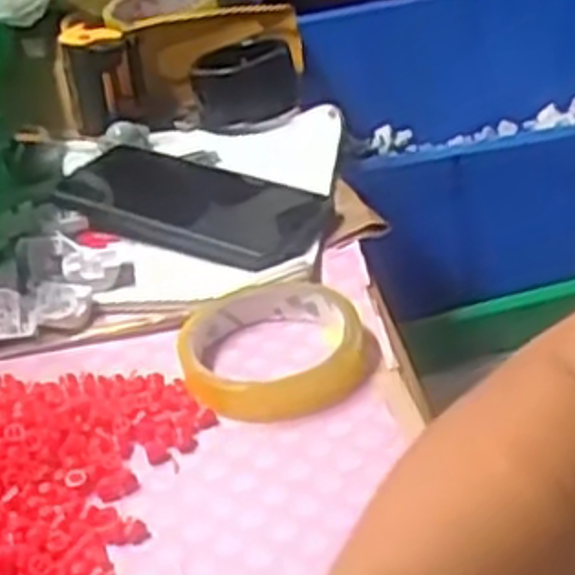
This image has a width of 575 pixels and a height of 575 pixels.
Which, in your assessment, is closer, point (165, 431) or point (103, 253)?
point (165, 431)

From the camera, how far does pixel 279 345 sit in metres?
0.565

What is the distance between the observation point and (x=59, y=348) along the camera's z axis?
589 mm

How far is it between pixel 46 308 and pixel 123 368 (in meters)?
0.062

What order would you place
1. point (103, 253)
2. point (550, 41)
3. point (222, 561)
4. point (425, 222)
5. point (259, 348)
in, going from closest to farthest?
point (222, 561) < point (259, 348) < point (103, 253) < point (425, 222) < point (550, 41)

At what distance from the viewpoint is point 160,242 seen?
65.5 cm

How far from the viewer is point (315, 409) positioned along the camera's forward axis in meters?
0.516

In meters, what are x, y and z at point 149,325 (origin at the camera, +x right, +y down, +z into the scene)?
(-0.076, 0.021, 0.592)

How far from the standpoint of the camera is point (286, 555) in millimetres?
443

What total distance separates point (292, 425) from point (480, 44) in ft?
3.514

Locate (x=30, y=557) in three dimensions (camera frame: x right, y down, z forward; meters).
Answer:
(-0.107, 0.112, 0.443)

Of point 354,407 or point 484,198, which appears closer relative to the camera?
point 354,407

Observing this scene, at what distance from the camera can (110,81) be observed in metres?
0.811

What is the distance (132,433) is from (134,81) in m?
0.385

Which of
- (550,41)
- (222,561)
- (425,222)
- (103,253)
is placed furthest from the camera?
(550,41)

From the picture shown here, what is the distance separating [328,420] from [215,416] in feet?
0.176

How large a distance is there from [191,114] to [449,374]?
34.9cm

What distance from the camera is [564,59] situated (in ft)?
4.993

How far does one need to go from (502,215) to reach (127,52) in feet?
1.492

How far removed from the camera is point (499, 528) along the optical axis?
280mm

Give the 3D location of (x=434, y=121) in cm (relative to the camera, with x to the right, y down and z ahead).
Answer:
(19.9, -22.3, 149.9)

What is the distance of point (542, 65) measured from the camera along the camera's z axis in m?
1.515

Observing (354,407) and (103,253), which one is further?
(103,253)
